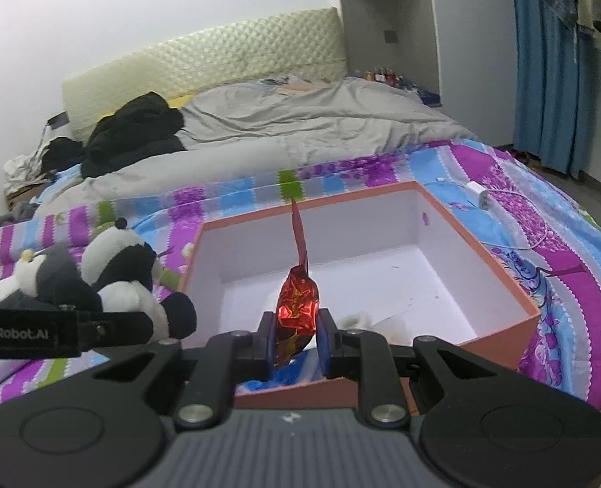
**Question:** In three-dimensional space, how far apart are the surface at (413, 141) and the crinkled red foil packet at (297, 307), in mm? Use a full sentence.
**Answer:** As the crow flies, the surface at (413, 141) to the crinkled red foil packet at (297, 307) is 794 millimetres.

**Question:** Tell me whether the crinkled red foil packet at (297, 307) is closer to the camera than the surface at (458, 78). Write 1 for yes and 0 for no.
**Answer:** 1

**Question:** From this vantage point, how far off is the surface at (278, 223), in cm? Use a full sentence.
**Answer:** The z-distance from the camera to the surface at (278, 223) is 49.4 centimetres.

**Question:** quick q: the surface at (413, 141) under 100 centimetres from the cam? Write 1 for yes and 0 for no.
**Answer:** 1

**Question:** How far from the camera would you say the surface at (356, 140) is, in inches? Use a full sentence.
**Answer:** From where the picture was taken, the surface at (356, 140) is about 33.4 inches away.

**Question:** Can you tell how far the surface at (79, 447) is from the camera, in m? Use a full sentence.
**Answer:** The surface at (79, 447) sits 0.042 metres from the camera.

